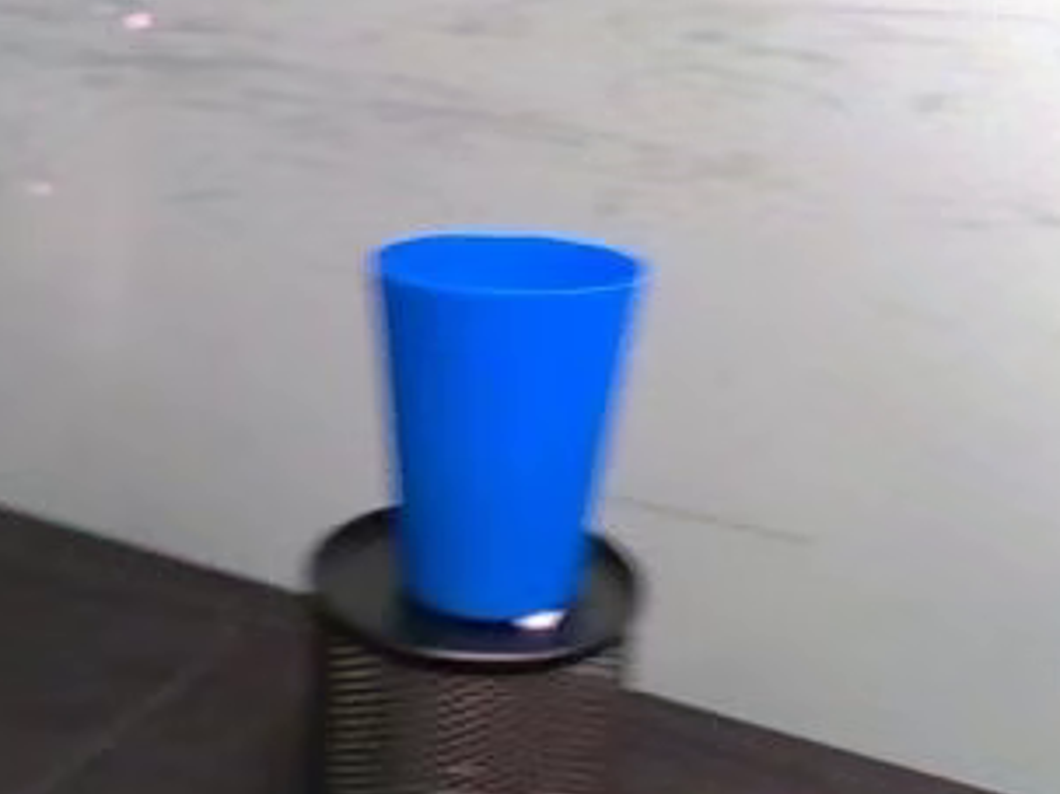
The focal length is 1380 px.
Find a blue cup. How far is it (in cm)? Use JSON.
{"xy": [509, 327], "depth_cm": 29.2}
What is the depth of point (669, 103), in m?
0.681
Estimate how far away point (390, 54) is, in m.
0.749
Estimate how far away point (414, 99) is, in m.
0.751
